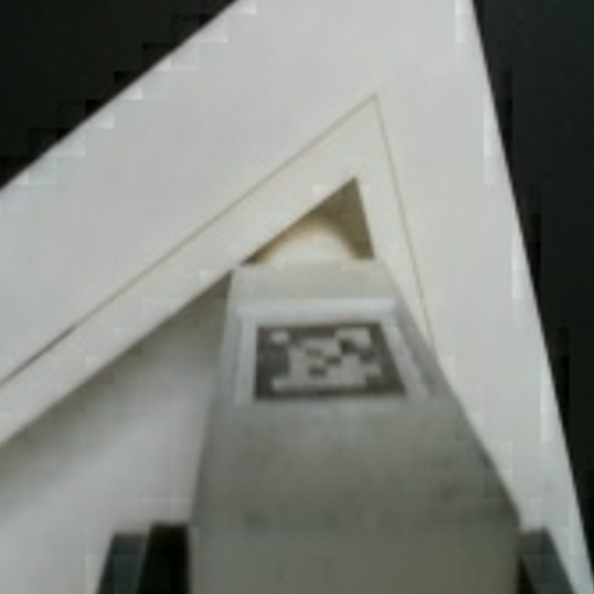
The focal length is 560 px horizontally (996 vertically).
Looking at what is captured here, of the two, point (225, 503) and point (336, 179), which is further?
point (336, 179)

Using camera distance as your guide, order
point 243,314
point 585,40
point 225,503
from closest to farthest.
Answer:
point 225,503, point 243,314, point 585,40

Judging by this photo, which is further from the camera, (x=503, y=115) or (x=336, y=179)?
(x=503, y=115)

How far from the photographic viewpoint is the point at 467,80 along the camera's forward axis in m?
0.11

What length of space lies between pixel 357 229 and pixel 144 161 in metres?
0.04

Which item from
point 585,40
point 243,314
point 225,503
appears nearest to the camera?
point 225,503

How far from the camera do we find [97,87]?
137 mm

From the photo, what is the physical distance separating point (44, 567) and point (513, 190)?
0.435ft

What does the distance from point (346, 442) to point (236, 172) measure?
0.168 ft

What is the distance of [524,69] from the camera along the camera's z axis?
5.30 inches

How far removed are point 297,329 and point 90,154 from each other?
4.9 centimetres

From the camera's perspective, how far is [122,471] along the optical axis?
0.478 ft

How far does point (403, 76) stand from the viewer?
0.350 feet

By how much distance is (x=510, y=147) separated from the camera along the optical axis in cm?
13.7

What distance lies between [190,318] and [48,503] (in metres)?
0.05

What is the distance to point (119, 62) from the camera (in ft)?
0.45

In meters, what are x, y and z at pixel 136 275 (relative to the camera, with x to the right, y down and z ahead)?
(-0.032, -0.002, 0.112)

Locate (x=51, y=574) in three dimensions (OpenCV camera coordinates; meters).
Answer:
(-0.065, 0.041, 0.150)

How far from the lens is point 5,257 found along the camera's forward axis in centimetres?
11.3

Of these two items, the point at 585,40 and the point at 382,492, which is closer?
the point at 382,492

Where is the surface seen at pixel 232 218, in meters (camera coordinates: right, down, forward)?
(-0.013, -0.009, 0.111)

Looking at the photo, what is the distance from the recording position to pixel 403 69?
10.7 cm

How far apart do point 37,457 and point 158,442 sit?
0.104 feet
